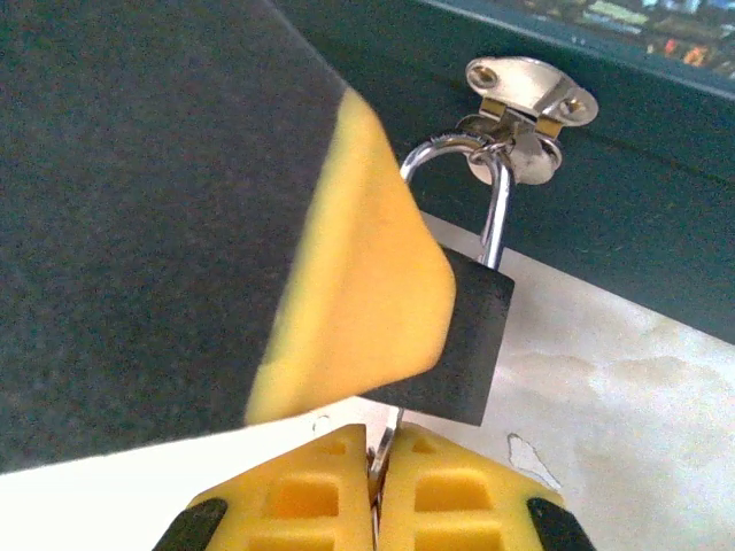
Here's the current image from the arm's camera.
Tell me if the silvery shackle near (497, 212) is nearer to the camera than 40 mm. No
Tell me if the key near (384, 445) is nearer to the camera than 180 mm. Yes
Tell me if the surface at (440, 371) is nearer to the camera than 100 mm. Yes
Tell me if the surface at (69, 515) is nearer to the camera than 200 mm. Yes
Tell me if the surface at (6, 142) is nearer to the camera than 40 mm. Yes
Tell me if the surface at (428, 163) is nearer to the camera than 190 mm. Yes
